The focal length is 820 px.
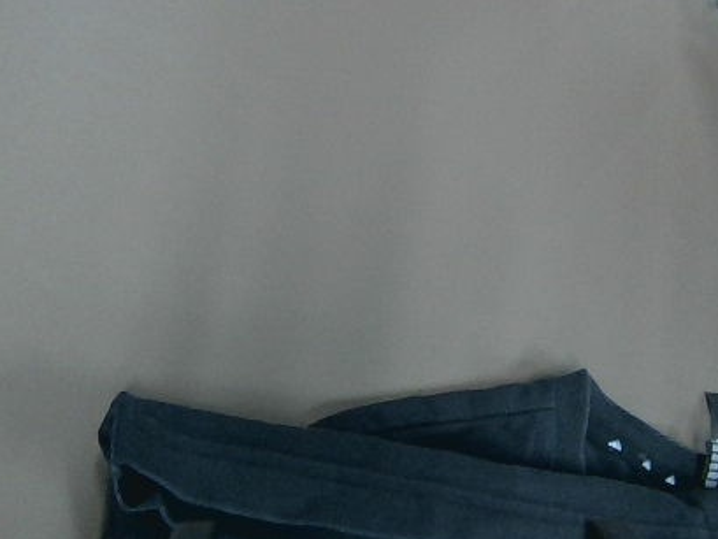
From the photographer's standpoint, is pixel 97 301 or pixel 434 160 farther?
pixel 434 160

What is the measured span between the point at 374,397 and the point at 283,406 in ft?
0.125

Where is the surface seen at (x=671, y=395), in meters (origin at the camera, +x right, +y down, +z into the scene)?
(0.146, 0.059, 0.387)

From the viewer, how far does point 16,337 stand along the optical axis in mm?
246

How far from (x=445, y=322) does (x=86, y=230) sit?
144 mm

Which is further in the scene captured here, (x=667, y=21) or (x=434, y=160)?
(x=667, y=21)

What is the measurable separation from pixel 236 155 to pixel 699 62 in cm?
27.4

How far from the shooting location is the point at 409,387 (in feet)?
1.039

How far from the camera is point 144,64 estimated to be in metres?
0.288

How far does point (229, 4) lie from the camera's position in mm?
310

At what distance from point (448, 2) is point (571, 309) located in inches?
5.78

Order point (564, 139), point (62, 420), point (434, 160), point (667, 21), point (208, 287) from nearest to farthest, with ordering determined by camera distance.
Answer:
1. point (62, 420)
2. point (208, 287)
3. point (434, 160)
4. point (564, 139)
5. point (667, 21)

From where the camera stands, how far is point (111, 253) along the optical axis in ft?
0.869

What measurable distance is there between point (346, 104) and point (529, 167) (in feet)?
0.310

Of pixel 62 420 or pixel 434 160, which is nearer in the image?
pixel 62 420

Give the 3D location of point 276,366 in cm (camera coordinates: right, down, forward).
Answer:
(-2.9, 3.4, 29.0)

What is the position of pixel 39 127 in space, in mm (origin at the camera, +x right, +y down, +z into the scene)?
(-104, -46, 262)

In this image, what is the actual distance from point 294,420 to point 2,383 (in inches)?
3.88

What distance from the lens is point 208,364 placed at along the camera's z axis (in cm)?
27.6

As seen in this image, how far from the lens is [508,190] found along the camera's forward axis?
1.179 ft

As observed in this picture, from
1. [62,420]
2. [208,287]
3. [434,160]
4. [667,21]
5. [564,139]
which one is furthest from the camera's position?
[667,21]

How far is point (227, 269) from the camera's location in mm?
287

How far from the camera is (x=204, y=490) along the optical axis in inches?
10.23
